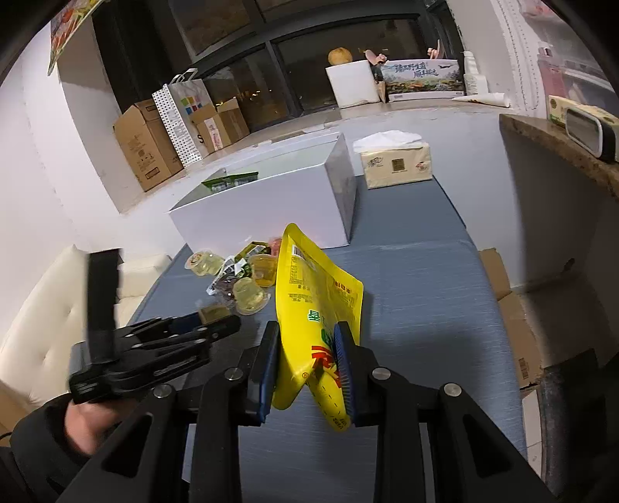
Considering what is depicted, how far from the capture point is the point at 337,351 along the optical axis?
10.1 cm

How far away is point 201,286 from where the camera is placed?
14.40 inches

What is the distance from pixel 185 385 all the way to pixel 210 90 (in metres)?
1.272

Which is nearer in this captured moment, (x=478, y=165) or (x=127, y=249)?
(x=478, y=165)

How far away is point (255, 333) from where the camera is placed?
0.846ft

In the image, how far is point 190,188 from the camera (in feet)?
2.172

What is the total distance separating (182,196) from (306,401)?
0.741 m

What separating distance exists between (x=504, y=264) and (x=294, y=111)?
1086mm

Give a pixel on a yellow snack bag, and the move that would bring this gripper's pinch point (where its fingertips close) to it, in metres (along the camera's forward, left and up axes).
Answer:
(315, 305), offset (-0.013, -0.004, 0.018)

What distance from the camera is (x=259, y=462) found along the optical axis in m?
0.145

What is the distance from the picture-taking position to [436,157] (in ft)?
1.580

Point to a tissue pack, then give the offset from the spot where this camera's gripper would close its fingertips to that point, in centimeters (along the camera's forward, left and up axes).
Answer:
(397, 164), offset (25.5, -16.8, 22.6)

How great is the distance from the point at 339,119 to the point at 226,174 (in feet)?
1.016

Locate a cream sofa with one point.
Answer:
(46, 329)

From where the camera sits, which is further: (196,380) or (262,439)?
(196,380)

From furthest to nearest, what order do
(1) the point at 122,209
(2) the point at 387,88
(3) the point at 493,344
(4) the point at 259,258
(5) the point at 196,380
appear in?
1. (1) the point at 122,209
2. (2) the point at 387,88
3. (4) the point at 259,258
4. (5) the point at 196,380
5. (3) the point at 493,344

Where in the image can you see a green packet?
(230, 179)

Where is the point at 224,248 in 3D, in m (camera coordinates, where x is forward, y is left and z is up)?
(0.384, 0.134, 0.032)

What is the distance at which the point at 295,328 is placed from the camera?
10.5 centimetres

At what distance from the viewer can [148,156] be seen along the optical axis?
777 millimetres

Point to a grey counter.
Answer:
(557, 147)

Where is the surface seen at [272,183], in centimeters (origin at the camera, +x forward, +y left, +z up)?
(28.2, 4.0, 10.5)
